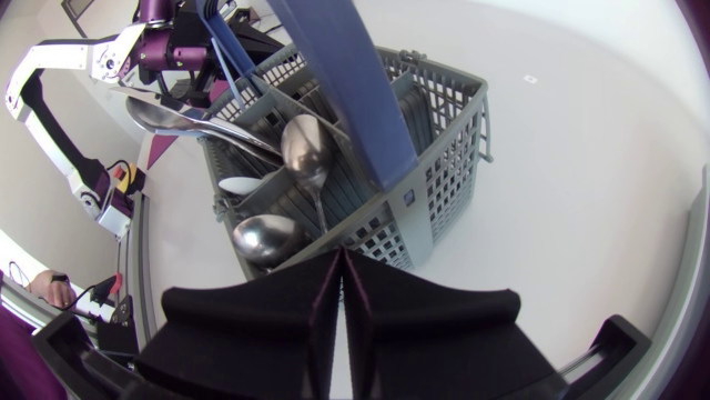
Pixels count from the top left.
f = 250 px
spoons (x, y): x=305, y=145
